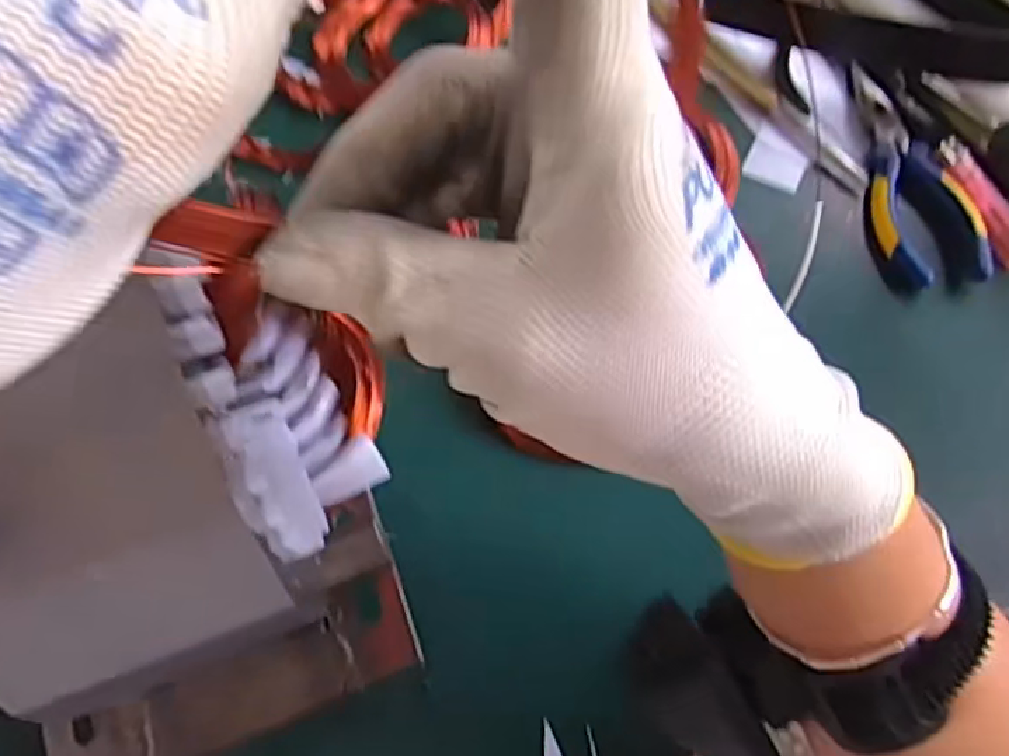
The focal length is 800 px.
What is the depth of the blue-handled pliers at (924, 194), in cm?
45.0
